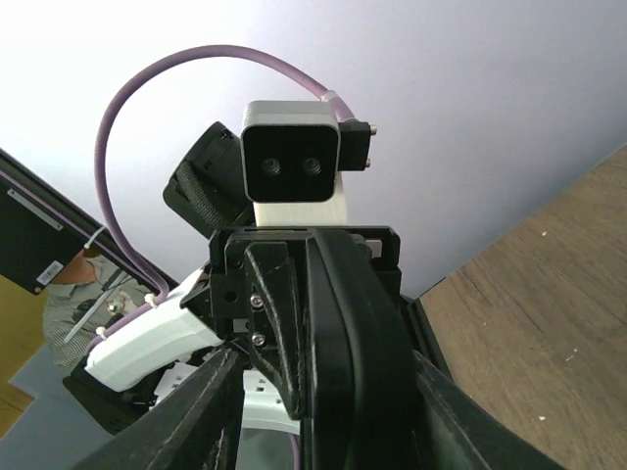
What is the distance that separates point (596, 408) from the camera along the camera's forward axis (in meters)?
0.343

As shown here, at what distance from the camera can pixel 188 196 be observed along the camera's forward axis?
0.261 m

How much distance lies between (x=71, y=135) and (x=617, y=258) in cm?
77.1

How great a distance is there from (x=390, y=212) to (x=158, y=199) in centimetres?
39.4

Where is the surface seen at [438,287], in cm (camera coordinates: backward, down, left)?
(-62.0, 8.5, -20.6)

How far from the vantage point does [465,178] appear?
0.621 m

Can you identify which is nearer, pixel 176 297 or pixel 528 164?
pixel 176 297

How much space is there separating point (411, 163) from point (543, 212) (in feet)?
0.672

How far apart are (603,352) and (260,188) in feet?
1.271

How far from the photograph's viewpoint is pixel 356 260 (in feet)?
0.325

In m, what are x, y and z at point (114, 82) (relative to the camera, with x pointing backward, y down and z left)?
(-0.565, -0.227, 0.294)

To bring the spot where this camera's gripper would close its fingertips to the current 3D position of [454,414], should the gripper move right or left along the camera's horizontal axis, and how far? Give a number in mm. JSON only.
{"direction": "right", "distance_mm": 22}

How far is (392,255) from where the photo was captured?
213mm

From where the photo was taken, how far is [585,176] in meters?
0.541

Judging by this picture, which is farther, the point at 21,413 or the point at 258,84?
the point at 21,413

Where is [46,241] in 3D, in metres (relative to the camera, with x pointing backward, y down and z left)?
(-0.774, 0.013, 0.542)

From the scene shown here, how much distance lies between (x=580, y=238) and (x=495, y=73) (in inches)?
10.27

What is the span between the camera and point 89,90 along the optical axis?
22.48 inches

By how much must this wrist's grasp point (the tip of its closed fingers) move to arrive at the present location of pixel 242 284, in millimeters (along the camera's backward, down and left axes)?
(-101, -9, 37)

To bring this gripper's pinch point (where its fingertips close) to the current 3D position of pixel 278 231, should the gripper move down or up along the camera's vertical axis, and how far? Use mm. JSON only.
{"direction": "up", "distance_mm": 36}

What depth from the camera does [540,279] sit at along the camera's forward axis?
482 millimetres

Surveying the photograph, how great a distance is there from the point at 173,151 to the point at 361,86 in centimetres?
31.0

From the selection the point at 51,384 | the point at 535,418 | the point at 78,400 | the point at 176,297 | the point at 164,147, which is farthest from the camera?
the point at 51,384

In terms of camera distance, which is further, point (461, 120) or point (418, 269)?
point (418, 269)

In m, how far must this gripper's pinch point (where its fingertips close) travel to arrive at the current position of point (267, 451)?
0.691

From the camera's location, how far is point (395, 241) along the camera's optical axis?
21.2cm

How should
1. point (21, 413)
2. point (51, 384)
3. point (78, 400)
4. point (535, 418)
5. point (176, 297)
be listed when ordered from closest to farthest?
point (176, 297) → point (535, 418) → point (78, 400) → point (21, 413) → point (51, 384)
